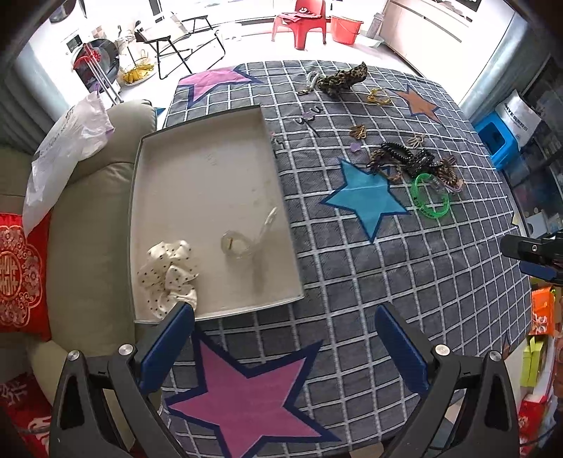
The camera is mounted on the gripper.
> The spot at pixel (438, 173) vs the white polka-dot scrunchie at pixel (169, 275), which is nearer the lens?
The white polka-dot scrunchie at pixel (169, 275) is in front.
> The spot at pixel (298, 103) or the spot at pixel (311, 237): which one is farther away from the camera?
That would be the spot at pixel (298, 103).
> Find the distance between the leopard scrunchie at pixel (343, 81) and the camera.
The leopard scrunchie at pixel (343, 81) sits about 311 millimeters away.
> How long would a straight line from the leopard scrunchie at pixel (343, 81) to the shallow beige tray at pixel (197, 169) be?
approx 303 millimeters
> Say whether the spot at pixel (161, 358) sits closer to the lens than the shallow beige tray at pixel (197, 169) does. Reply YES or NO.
YES
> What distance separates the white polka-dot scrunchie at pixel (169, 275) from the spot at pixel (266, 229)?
Just about 132 millimeters.
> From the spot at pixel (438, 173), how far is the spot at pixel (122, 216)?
It's about 664 millimeters.
